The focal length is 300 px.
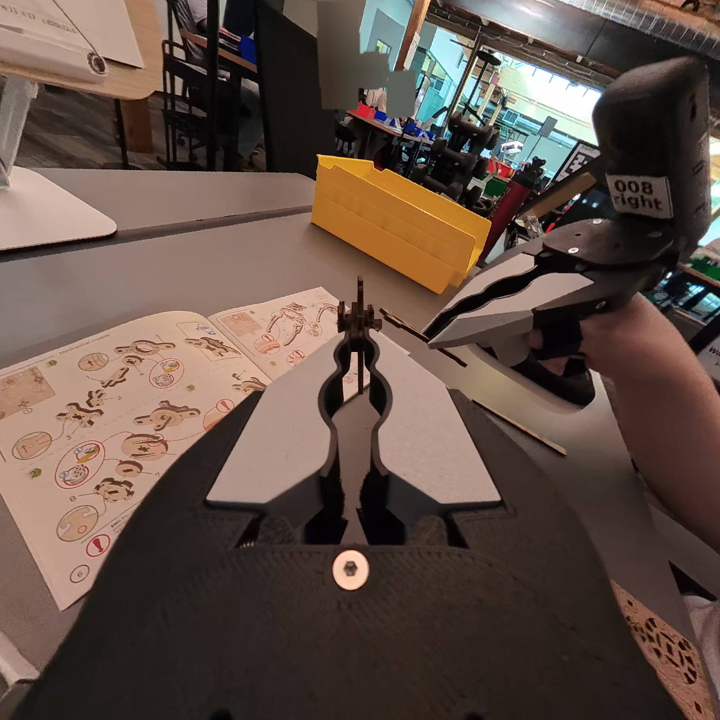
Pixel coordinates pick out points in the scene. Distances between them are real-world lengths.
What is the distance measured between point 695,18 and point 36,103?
692.0 cm

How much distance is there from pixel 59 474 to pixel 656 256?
0.34 meters

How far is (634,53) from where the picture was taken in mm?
4119

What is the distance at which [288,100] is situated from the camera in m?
0.83

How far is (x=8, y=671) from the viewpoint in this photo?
9.0 centimetres

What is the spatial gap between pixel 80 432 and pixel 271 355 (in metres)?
0.13

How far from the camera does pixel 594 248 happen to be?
196 millimetres

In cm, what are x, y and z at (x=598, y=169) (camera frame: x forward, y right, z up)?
(102.0, 80.5, 64.3)

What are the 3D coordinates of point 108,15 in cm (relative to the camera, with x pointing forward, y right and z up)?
(23.3, -19.4, 26.6)

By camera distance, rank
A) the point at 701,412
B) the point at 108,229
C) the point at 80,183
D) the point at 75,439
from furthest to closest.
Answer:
the point at 80,183 > the point at 108,229 > the point at 701,412 > the point at 75,439

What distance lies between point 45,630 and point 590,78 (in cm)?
769.7

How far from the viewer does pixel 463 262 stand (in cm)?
45.0

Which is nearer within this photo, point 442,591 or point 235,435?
point 442,591

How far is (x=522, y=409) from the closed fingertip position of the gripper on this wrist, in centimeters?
27.1

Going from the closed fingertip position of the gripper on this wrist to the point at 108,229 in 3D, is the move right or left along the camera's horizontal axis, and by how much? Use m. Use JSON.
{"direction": "left", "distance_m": 0.258}

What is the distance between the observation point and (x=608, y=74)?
4.68m

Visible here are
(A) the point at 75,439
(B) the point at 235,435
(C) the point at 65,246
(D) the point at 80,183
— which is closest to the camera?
(B) the point at 235,435

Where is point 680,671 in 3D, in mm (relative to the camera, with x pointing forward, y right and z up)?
(186, 197, -191)

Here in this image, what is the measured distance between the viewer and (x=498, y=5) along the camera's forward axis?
4.49m

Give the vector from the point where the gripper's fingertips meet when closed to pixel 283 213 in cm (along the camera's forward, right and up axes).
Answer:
(37.8, -13.4, 24.4)

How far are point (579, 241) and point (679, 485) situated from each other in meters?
0.23

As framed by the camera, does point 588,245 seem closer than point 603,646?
No

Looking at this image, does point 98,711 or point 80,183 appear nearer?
point 98,711

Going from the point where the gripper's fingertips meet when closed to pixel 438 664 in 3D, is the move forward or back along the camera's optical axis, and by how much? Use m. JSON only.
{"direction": "back", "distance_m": 0.112}

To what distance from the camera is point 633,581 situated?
8.87 inches

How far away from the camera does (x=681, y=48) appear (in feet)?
12.88

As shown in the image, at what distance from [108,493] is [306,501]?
14.2cm
